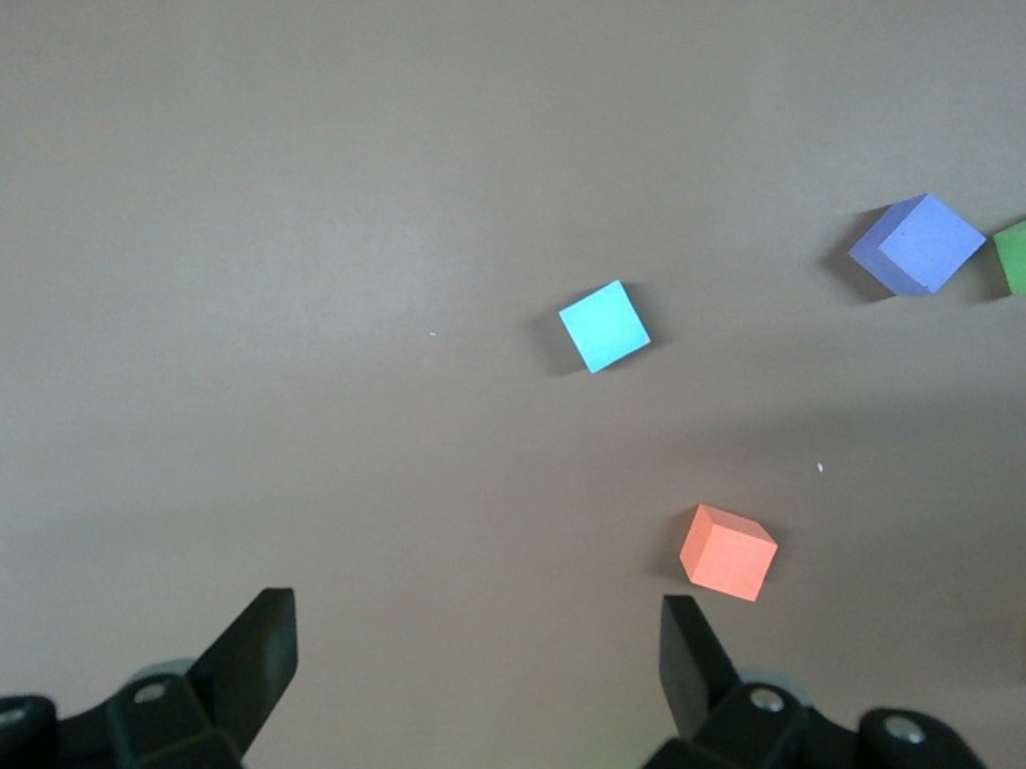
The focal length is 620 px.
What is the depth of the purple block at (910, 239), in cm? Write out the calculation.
Physical size ≈ 7.8 cm
Opposite edges: (883, 214), (950, 276)
Apparent size = √((950 − 883)² + (276 − 214)²) = 91 px
Distance = focal length × physical size / apparent size = 620 × 7.8 / 91 = 53.1 cm
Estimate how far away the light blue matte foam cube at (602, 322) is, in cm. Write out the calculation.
Physical size ≈ 6.1 cm
Opposite edges: (588, 295), (621, 357)
Apparent size = √((621 − 588)² + (357 − 295)²) = 70 px
Distance = focal length × physical size / apparent size = 620 × 6.1 / 70 = 54.0 cm
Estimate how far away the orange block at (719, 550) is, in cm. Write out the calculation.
Physical size ≈ 7.8 cm
Opposite edges: (686, 538), (767, 568)
Apparent size = √((767 − 686)² + (568 − 538)²) = 86 px
Distance = focal length × physical size / apparent size = 620 × 7.8 / 86 = 56.2 cm
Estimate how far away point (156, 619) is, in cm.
68.1
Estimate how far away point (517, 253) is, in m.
0.595
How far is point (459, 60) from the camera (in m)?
0.572
